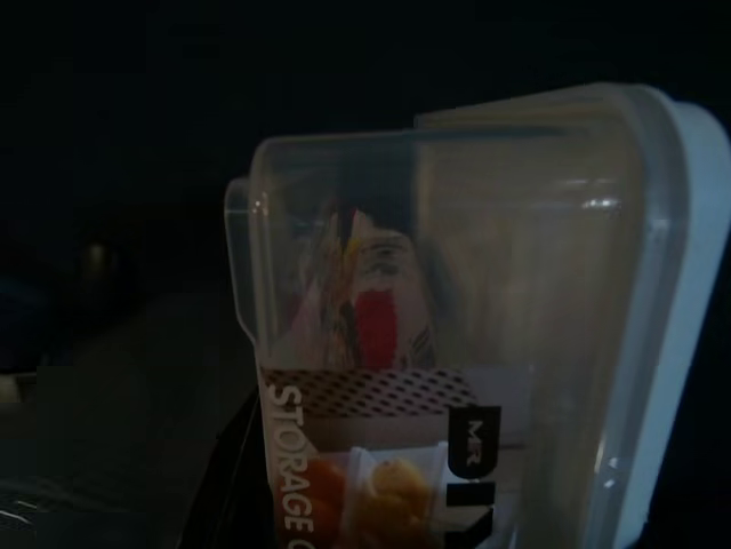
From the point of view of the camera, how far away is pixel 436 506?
0.066 metres

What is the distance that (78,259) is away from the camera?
25.24 inches

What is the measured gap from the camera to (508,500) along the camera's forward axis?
6.6 cm

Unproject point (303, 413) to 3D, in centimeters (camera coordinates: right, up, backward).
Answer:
(-0.9, -2.1, -6.6)

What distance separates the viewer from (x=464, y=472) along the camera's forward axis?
2.55 inches

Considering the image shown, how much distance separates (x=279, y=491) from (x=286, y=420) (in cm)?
1.2

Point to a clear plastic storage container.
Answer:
(457, 309)

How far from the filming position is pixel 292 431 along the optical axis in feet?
0.218

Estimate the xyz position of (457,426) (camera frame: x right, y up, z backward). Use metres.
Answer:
(0.013, -0.022, -0.064)

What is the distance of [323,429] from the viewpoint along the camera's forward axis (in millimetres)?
67

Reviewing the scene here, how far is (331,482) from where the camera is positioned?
67 millimetres

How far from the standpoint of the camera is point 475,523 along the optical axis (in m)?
0.067

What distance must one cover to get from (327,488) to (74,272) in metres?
0.706

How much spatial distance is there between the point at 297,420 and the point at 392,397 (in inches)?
0.56
